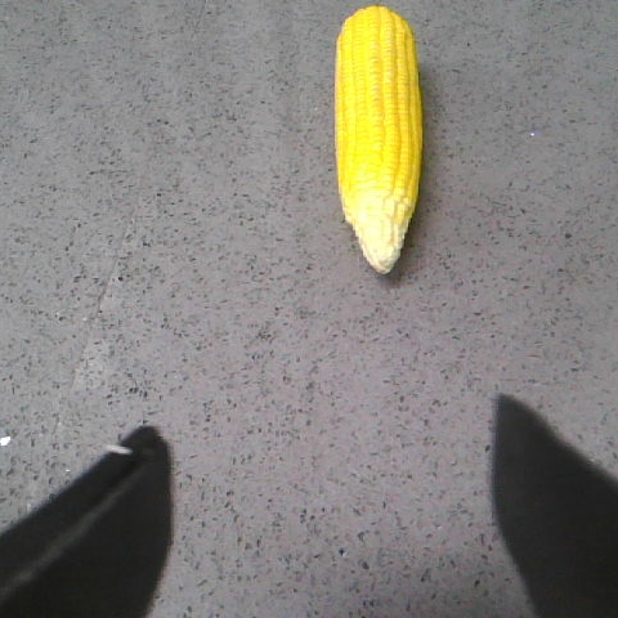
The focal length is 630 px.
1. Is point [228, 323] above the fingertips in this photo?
yes
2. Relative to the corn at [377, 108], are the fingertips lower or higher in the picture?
lower
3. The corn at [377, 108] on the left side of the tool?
no
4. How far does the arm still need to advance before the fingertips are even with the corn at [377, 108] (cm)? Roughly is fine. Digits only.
25
